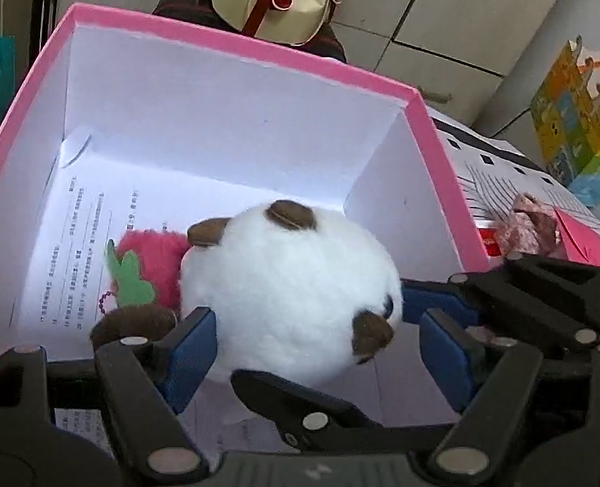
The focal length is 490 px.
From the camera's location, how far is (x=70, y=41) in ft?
0.749

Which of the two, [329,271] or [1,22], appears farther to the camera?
[1,22]

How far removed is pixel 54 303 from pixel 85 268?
0.028 metres

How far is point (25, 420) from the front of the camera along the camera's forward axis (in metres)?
0.064

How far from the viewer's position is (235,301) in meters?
0.156

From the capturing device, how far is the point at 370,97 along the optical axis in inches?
10.97

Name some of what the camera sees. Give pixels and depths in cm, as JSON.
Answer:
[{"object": "white plush toy", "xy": [291, 292], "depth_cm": 15.1}, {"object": "printed sheet", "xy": [80, 246], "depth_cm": 25.9}]

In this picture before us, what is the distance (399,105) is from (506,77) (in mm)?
1050

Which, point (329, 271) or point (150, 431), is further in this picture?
point (329, 271)

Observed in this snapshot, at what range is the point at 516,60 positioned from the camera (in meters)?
1.087

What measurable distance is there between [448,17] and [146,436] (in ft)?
3.621

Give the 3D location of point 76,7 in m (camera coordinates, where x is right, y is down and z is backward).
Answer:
(-0.117, -0.119, -0.215)

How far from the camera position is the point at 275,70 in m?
0.261

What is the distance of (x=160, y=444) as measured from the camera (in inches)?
2.57

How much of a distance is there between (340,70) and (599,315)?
0.191 meters

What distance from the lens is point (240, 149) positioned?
0.305 metres

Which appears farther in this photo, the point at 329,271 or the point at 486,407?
the point at 329,271

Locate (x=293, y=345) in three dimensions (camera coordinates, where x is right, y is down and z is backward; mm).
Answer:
(-2, 32, -151)
